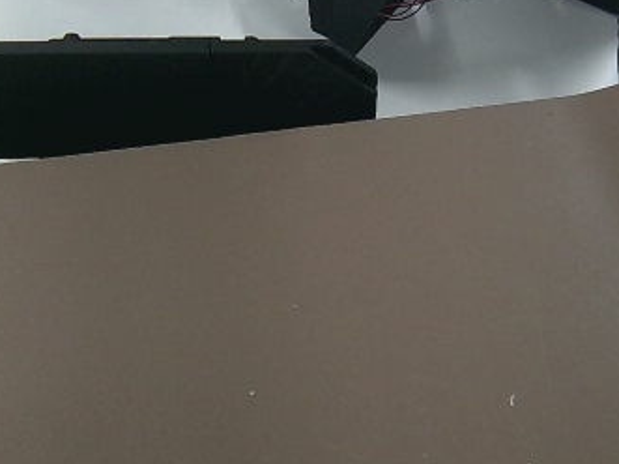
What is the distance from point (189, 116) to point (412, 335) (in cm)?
22.0

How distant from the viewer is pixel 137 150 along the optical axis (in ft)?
1.87

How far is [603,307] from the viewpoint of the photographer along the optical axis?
50.9 centimetres

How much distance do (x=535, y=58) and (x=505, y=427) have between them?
0.37 m

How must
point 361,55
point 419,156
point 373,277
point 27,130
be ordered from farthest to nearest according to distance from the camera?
point 361,55 > point 27,130 > point 419,156 > point 373,277

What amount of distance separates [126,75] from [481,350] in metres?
0.28

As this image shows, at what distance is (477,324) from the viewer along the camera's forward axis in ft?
1.66

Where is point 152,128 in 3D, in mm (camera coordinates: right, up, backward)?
(-108, 72, -610)

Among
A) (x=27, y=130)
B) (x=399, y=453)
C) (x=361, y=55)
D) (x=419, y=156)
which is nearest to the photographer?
(x=399, y=453)

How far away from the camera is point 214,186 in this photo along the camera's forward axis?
55.7cm

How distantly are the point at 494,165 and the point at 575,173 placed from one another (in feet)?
0.17

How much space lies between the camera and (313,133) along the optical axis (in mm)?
573

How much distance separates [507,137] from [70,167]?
0.932 ft

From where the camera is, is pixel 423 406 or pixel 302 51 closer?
pixel 423 406

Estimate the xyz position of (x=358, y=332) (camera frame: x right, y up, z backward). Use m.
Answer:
(0.028, -0.058, -0.507)

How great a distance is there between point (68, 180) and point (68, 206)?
0.063 feet

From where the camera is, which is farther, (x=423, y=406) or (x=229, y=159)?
(x=229, y=159)

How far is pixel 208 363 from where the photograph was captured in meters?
0.50

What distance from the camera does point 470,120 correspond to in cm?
57.5

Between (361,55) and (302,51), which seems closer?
(302,51)

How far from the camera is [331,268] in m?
0.53

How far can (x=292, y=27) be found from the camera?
751 mm

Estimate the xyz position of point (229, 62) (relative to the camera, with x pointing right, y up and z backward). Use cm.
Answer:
(-5.1, 10.7, -55.4)
